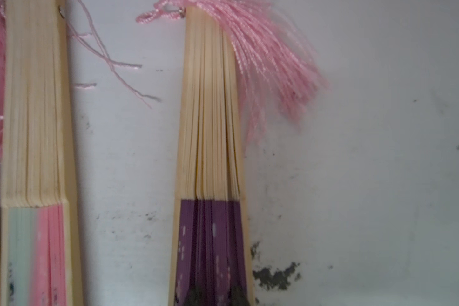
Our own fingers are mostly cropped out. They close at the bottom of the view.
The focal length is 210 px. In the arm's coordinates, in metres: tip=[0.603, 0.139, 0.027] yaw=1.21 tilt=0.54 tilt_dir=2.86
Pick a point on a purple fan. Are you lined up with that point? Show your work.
Purple fan: at (208, 244)
Going straight down, the gripper lands at: (216, 297)
Gap right in the picture ≈ -0.003 m
Gap up in the picture ≈ 0.023 m
Picture right, in the arm's axes = (cos(yaw), sin(yaw)) = (cos(1.21), sin(1.21)) = (0.353, 0.936)
Picture up, in the arm's axes = (-sin(yaw), cos(yaw)) = (-0.936, 0.353)
Move = gap right × picture right + gap up × picture up = -0.003 × (0.353, 0.936) + 0.023 × (-0.936, 0.353) = (-0.023, 0.005) m
New position = tip + move = (0.603, 0.139) + (-0.023, 0.005) = (0.580, 0.144) m
Distance to move = √((-0.023)² + 0.005²) = 0.024 m
Lined up (within 0.02 m)? 0.024 ≥ 0.02, so no
